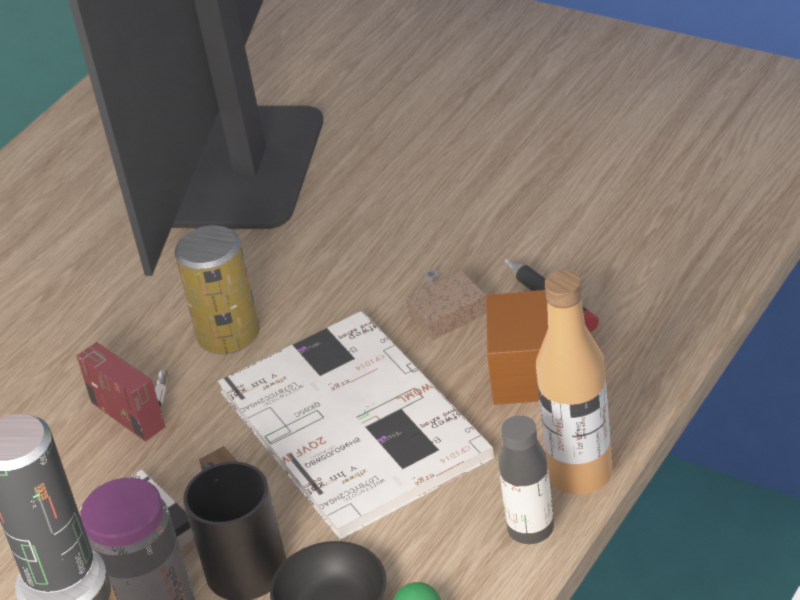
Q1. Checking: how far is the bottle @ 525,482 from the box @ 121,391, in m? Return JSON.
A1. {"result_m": 0.43}

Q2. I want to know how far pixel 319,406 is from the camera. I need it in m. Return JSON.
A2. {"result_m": 1.87}

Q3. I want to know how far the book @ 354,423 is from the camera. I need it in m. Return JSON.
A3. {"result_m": 1.85}

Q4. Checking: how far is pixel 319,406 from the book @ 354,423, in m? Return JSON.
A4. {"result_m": 0.04}

